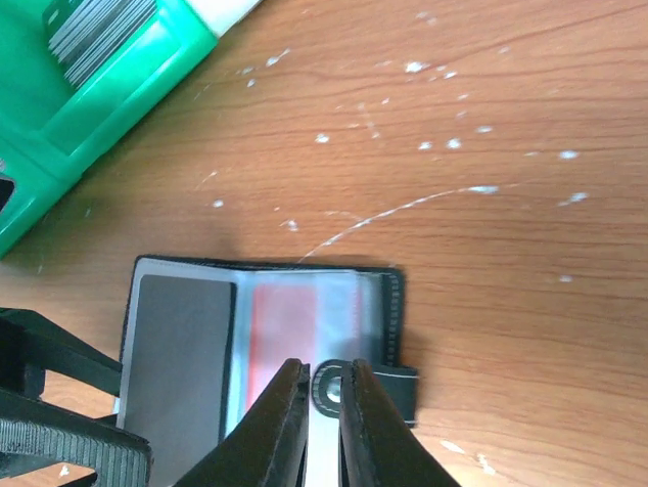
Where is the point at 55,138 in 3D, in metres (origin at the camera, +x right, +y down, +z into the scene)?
(-0.147, -0.057, 0.216)

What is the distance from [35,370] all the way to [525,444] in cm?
19.9

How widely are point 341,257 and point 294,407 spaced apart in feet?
0.404

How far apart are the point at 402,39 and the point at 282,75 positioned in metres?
0.066

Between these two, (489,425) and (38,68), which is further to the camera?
(38,68)

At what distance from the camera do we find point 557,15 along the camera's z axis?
0.169 meters

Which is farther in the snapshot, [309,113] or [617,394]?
[309,113]

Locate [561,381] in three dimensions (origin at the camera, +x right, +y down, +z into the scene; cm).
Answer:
(8.9, 5.1, 14.9)

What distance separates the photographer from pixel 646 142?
150mm

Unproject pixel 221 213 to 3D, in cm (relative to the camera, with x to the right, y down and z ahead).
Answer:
(-5.6, -1.7, 21.9)

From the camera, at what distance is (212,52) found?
0.789 ft

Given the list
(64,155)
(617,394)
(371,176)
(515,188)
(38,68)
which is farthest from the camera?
(38,68)

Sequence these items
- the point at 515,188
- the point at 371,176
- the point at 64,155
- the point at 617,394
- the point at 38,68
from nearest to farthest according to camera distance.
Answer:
the point at 617,394, the point at 515,188, the point at 371,176, the point at 64,155, the point at 38,68

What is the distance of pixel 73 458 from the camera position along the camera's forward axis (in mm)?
117

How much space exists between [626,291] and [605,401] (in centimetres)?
4.1

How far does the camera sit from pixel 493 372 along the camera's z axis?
158 millimetres

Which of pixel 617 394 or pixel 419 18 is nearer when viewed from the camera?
pixel 617 394

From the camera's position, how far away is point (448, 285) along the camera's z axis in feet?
0.555

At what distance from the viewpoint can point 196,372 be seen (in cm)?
19.1

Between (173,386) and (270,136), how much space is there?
0.445 feet

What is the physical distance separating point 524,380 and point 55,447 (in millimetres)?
160

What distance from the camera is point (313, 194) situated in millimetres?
200

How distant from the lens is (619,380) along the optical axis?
142mm
